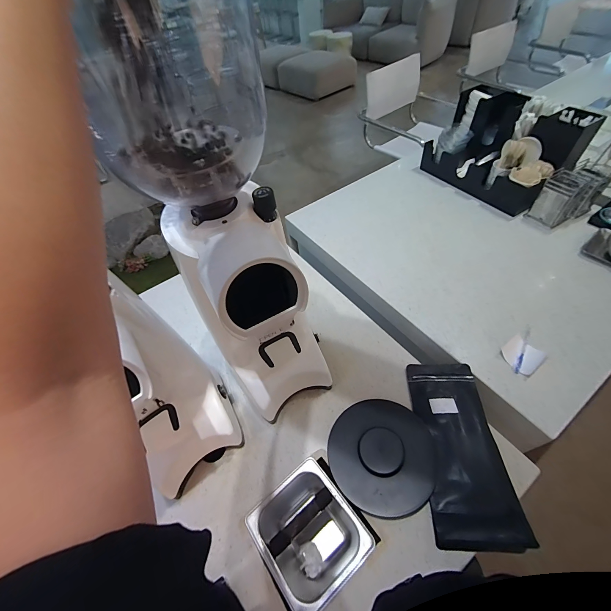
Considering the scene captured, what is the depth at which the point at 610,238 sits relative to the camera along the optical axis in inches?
29.68

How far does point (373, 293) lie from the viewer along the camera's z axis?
786 mm

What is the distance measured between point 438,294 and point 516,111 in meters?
0.630

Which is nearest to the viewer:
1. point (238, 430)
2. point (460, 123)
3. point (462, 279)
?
point (238, 430)

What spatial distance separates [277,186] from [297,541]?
7.891ft

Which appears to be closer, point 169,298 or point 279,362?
point 279,362

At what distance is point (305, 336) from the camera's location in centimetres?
63.9

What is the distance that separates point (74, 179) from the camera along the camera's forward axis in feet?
0.414

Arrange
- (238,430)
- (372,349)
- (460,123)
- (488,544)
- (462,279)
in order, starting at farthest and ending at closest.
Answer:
(460,123)
(462,279)
(372,349)
(238,430)
(488,544)

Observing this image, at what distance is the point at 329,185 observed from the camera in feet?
7.557

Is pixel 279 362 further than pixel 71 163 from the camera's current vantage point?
Yes

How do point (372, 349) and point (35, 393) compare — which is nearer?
point (35, 393)

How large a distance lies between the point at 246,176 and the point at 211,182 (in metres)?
0.044

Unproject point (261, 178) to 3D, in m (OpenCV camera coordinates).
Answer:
(-0.359, -1.043, 2.378)

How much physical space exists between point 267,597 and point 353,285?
686 millimetres

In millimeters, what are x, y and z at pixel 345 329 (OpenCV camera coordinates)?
(101, 60, 725)

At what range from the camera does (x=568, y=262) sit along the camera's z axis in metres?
0.765

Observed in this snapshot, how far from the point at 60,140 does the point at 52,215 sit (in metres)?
0.033

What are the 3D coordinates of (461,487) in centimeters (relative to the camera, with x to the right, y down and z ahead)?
(26.4, 30.9, 49.2)

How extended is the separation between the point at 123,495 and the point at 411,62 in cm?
193.4

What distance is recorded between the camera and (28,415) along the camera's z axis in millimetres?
102

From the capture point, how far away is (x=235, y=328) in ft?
1.244

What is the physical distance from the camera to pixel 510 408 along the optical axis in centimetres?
58.7
